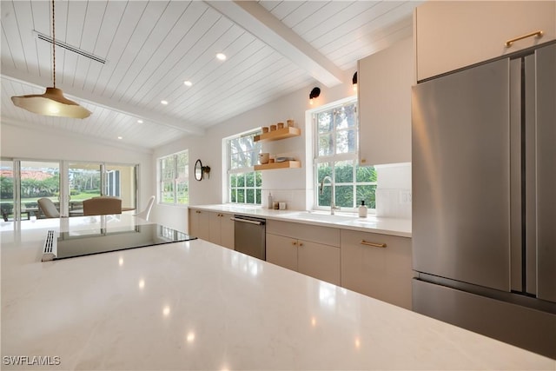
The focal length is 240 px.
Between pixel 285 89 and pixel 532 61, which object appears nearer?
pixel 532 61

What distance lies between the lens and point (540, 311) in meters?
1.04

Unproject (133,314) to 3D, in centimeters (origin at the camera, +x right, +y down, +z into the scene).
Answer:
(-30, 27, 51)

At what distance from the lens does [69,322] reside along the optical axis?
49 centimetres

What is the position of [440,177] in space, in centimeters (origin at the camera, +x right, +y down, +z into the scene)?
(87, -4, 130)

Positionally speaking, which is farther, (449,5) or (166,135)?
(166,135)

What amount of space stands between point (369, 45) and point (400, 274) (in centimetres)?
190

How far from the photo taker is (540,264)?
1027 millimetres

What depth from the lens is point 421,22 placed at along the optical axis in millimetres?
1436

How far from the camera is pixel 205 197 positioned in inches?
200

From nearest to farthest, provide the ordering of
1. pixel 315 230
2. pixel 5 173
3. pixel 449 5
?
pixel 449 5
pixel 315 230
pixel 5 173

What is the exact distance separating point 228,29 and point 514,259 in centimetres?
245

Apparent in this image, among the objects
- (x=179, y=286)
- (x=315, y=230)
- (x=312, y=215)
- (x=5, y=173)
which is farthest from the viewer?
(x=5, y=173)

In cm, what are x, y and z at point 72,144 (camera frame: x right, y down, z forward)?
(-534, -106, 635)

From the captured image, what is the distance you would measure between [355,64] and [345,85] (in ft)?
0.72

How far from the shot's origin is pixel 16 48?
271 centimetres

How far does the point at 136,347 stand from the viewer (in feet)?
1.34

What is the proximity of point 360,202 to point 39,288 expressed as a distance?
2462 mm

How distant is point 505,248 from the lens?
1.11 m

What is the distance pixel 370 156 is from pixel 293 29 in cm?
125

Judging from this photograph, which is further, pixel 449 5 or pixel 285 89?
pixel 285 89

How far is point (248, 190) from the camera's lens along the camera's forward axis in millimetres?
4188

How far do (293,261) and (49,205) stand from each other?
5.10 meters
